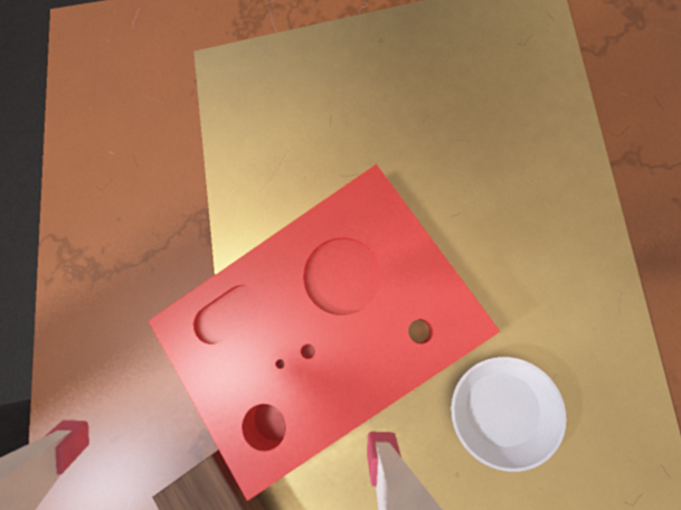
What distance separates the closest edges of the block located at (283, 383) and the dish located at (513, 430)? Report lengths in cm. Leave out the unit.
1.0
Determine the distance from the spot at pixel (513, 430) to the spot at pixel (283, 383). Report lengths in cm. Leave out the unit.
14.7
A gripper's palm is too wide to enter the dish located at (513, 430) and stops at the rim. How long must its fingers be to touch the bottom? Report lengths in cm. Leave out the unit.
1.3
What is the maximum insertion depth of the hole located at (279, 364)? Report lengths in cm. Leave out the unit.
0.8
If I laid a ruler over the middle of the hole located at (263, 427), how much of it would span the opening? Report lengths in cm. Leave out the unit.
2.8
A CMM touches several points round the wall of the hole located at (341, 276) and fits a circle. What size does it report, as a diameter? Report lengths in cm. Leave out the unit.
4.9
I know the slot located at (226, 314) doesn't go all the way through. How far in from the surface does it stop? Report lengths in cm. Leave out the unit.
0.6
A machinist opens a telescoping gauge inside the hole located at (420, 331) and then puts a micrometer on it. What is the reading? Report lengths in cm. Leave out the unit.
1.5
